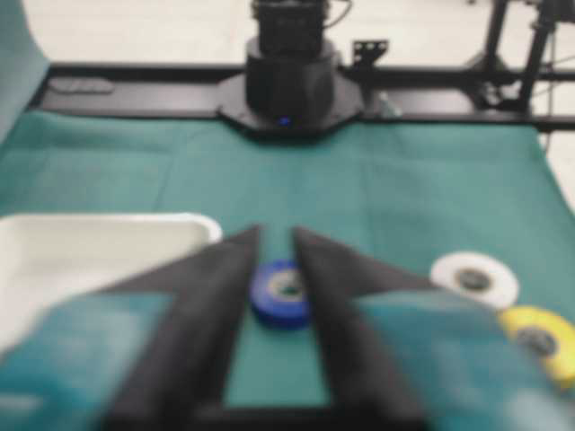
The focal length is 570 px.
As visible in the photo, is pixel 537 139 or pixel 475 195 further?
pixel 537 139

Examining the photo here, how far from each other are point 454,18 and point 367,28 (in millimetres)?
543

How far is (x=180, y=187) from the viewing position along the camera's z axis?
67.2cm

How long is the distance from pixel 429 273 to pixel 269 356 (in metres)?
0.362

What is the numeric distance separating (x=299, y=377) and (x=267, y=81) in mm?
426

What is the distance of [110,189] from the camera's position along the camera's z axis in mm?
668

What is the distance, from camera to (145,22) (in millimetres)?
3100

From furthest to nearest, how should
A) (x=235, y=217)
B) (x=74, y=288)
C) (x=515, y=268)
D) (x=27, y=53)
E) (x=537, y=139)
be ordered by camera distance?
(x=27, y=53) > (x=537, y=139) > (x=235, y=217) > (x=515, y=268) > (x=74, y=288)

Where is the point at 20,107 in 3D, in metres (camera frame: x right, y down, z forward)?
(-0.362, -0.145, 0.794)

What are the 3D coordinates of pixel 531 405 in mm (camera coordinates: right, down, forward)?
(38, 30, 87)

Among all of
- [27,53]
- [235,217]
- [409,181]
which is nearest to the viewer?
[235,217]

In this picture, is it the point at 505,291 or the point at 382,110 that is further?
the point at 382,110

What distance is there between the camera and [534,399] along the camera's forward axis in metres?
0.088

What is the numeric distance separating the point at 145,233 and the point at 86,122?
0.295 meters

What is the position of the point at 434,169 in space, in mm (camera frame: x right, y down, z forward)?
(192, -52, 713)

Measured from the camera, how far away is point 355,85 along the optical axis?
2.805 feet

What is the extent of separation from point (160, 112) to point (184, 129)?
58 mm

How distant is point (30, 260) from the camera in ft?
1.846

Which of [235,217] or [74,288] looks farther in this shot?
[235,217]

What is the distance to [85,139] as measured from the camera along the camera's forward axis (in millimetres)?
756

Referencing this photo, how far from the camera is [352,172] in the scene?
0.701m

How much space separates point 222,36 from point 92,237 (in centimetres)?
257.5

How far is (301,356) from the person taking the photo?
18.60 inches
